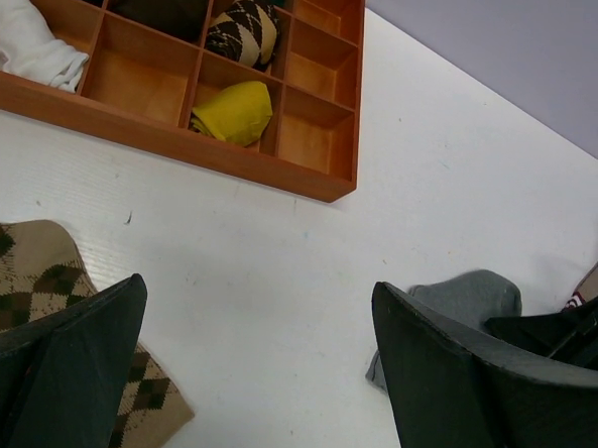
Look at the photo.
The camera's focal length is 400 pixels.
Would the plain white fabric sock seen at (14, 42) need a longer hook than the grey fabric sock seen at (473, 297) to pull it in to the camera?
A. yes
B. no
B

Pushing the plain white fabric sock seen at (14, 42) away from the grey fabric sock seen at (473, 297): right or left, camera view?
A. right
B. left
B

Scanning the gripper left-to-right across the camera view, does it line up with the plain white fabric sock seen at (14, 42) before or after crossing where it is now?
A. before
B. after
A

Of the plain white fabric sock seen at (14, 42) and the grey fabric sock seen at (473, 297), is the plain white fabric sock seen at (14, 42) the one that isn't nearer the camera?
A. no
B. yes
A

